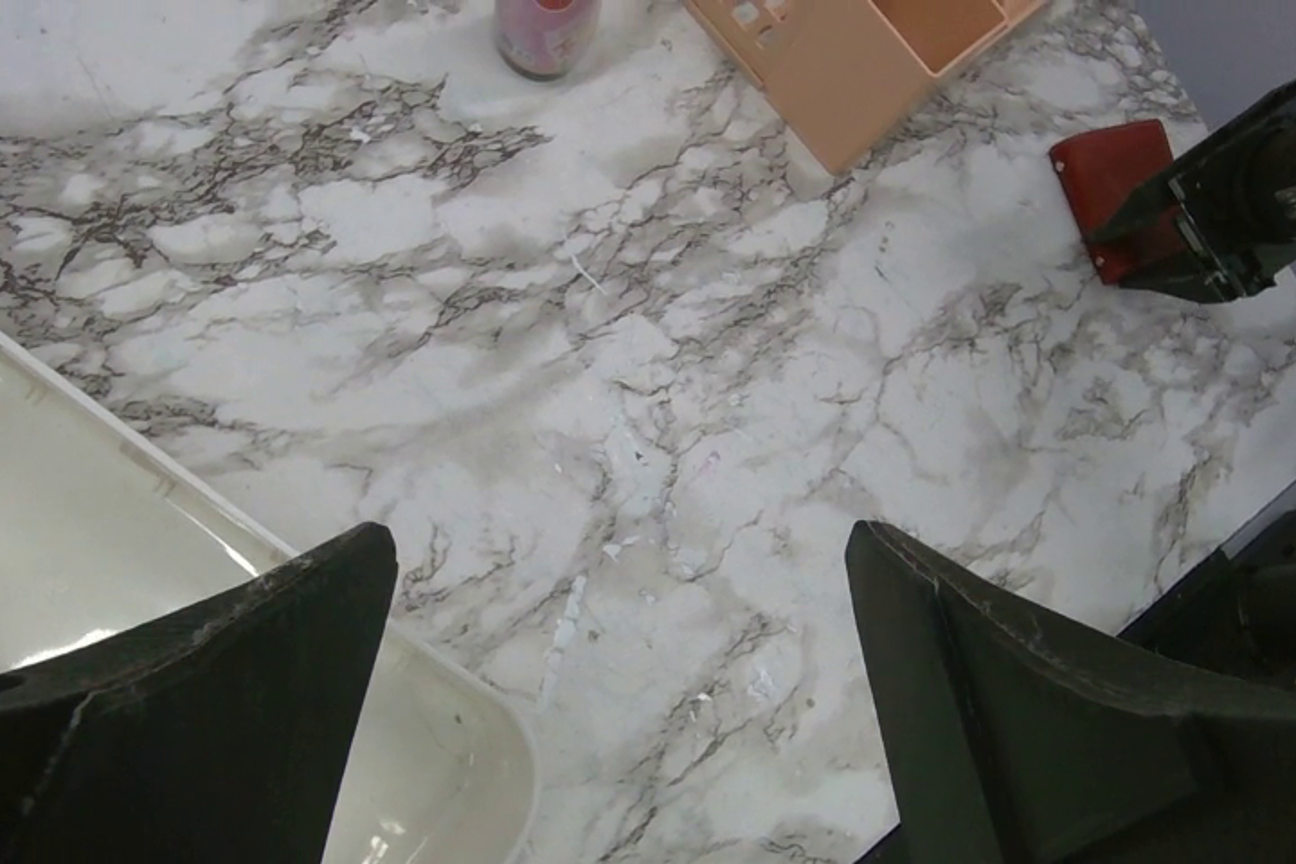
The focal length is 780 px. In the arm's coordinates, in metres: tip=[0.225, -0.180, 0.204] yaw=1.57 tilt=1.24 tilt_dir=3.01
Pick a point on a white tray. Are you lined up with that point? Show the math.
White tray: pixel (63, 535)
Going straight down, the gripper lands at: (476, 635)
Gap right in the image ≈ -0.147 m
Gap up in the image ≈ 0.028 m
Image right, in the arm's axes = (cos(yaw), sin(yaw)) = (cos(1.57), sin(1.57)) = (0.001, 1.000)
Image up, in the arm's axes = (-sin(yaw), cos(yaw)) = (-1.000, 0.001)
Move = gap right × image right + gap up × image up = -0.147 × (0.001, 1.000) + 0.028 × (-1.000, 0.001) = (-0.028, -0.147) m
Goal = tip + move = (0.225, -0.180) + (-0.028, -0.147) = (0.197, -0.327) m
Length of the move = √((-0.028)² + (-0.147)²) = 0.150 m
Lined up (within 0.02 m)? 0.150 ≥ 0.02, so no
